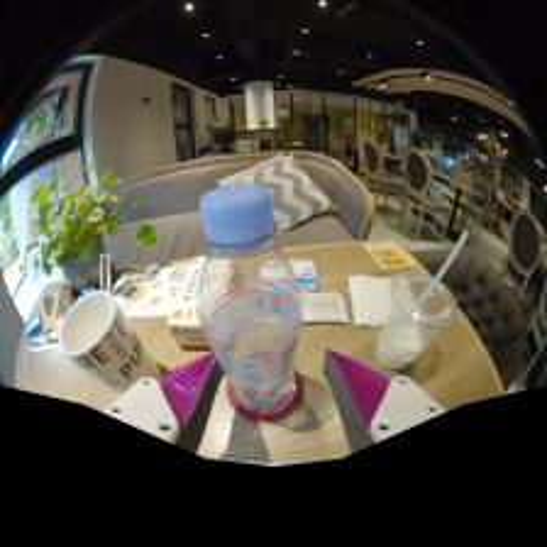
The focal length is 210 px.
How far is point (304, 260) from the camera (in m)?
0.398
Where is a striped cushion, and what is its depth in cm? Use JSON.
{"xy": [294, 186], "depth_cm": 102.9}
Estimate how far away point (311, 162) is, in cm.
115.4
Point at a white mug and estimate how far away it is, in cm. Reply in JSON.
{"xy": [103, 338], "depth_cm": 13.0}
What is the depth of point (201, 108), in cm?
349.8
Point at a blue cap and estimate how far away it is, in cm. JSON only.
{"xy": [238, 216], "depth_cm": 8.0}
